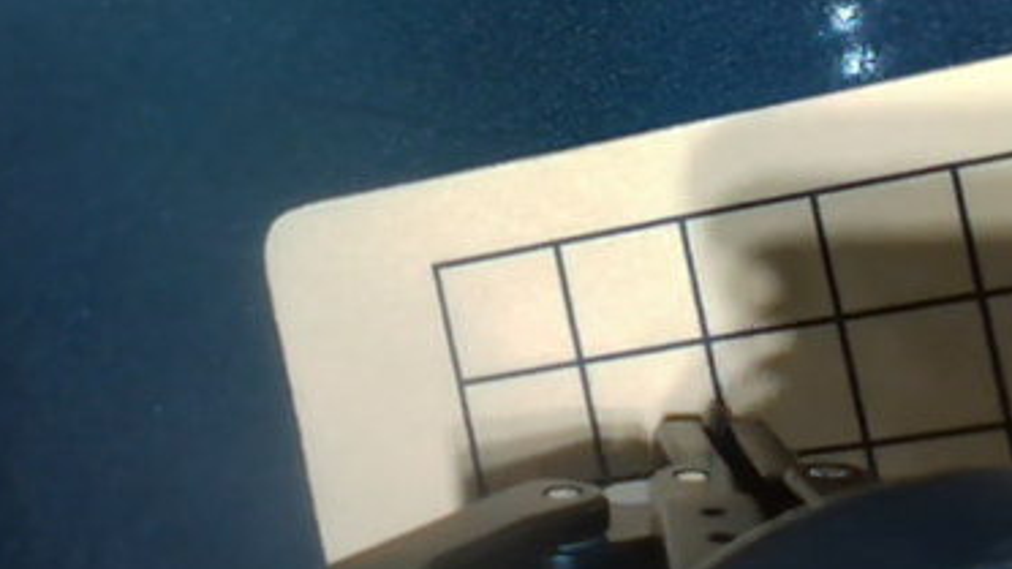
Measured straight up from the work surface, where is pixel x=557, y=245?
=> 0 mm
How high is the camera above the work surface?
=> 226 mm
